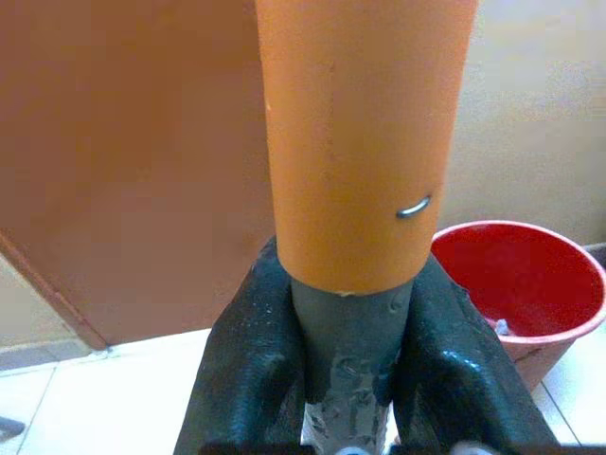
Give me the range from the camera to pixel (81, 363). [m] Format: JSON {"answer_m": 0.965}
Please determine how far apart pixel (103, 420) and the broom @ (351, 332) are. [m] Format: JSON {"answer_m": 1.010}
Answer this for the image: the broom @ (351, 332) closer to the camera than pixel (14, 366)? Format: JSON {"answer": true}
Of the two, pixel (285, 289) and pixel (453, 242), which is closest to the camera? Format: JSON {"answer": "pixel (285, 289)"}
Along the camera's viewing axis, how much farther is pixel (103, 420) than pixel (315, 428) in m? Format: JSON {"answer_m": 0.776}
